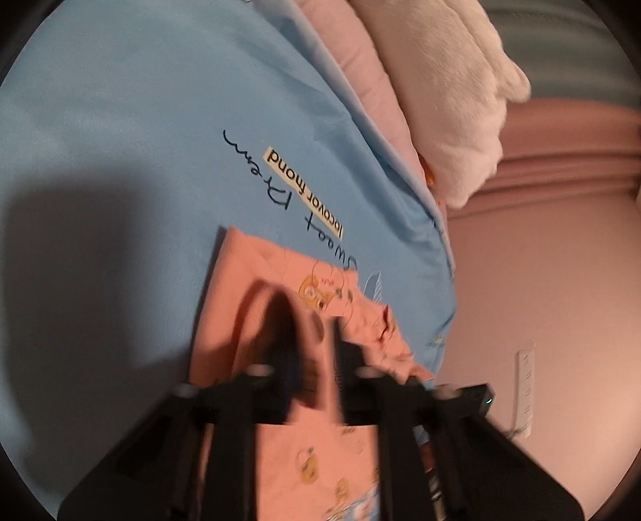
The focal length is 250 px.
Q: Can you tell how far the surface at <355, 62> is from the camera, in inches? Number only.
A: 7.6
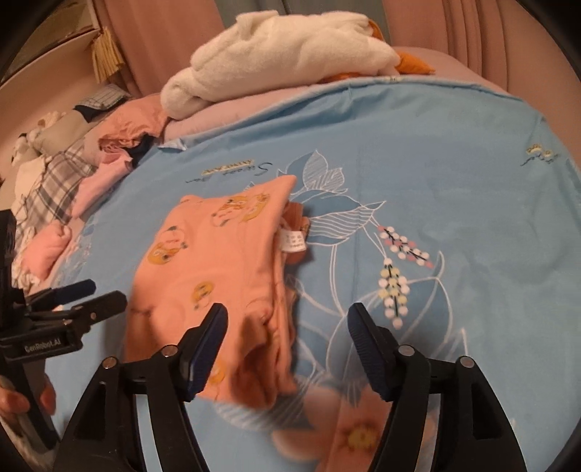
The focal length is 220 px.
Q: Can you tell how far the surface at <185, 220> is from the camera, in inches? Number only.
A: 9.5
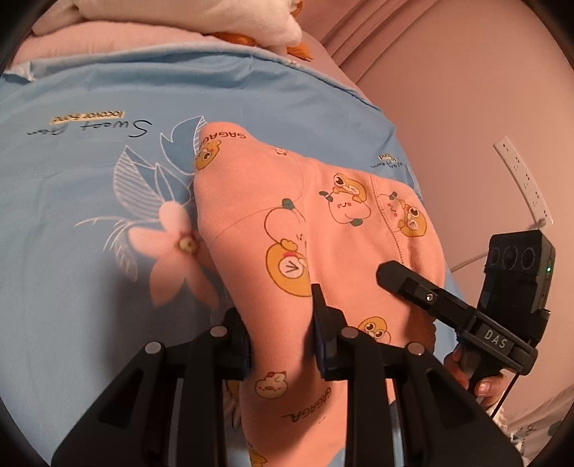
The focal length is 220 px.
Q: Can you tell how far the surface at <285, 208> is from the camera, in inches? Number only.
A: 4.4
